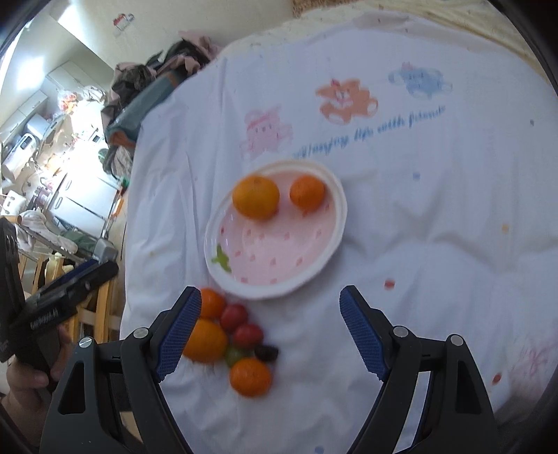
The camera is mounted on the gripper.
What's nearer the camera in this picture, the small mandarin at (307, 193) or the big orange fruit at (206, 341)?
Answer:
The big orange fruit
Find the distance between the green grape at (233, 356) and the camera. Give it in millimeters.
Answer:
210 mm
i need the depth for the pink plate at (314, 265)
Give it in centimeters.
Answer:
21.4 cm
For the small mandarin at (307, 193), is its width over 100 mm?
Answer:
No
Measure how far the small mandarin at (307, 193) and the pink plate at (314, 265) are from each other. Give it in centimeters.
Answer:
8.7 cm
